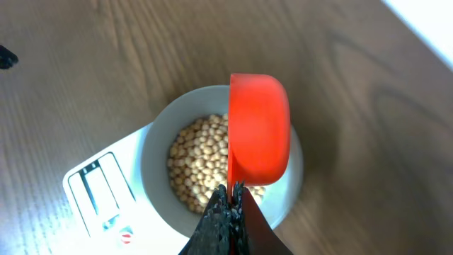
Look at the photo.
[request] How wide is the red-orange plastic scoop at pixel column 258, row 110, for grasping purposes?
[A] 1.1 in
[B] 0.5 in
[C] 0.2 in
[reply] A
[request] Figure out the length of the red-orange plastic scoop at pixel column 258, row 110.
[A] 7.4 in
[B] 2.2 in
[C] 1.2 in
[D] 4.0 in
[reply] B
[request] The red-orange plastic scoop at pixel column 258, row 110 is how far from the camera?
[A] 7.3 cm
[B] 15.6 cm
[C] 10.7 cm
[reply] C
